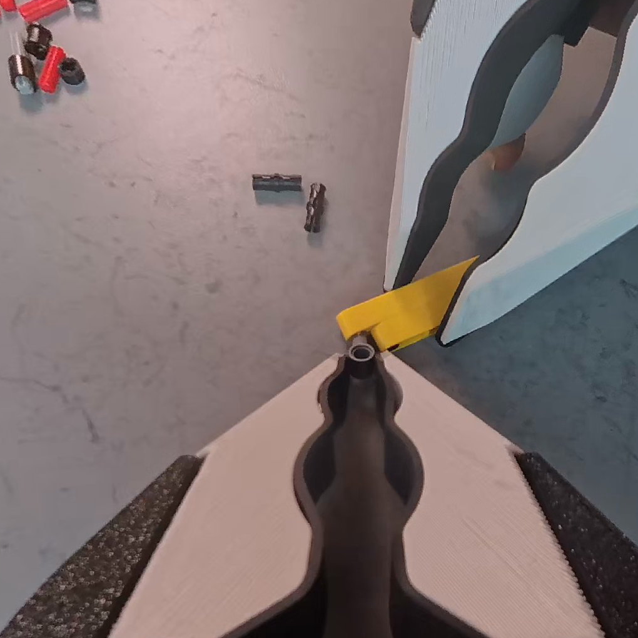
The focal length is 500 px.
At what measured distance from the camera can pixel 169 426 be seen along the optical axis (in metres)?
0.15

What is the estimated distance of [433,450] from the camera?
93mm

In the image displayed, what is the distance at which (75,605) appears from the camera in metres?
0.07

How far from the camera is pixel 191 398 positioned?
152 mm

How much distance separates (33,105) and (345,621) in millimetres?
194

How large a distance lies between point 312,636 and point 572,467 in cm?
10.6

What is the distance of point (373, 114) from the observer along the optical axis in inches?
7.62

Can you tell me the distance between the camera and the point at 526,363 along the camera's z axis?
0.15m

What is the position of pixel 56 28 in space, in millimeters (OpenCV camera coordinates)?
(-89, -96, 209)

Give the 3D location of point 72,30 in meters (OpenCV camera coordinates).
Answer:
(-0.084, -0.095, 0.208)

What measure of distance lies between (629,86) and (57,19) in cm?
19.3

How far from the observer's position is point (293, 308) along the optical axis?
164 millimetres

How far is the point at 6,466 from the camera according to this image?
145 millimetres

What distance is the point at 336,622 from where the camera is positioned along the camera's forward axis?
12.4cm

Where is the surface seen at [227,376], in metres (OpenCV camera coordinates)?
(-0.027, 0.020, 0.155)
